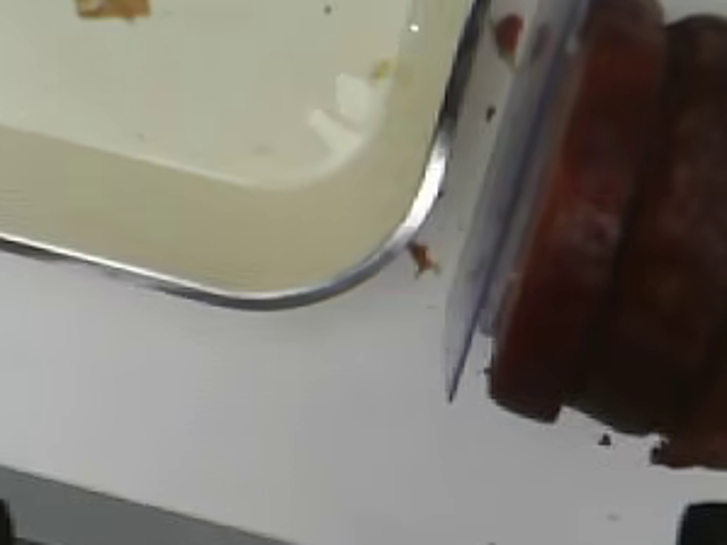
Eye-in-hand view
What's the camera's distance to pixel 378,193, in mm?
Depth: 191 mm.
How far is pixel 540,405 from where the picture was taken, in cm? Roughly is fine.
15 cm, roughly.
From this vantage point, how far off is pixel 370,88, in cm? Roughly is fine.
Looks like 19 cm.
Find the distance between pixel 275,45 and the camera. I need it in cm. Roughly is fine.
Approximately 19 cm.
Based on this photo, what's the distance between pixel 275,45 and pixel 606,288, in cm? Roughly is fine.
About 8 cm, straight-line.
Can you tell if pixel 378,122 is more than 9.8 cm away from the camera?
Yes
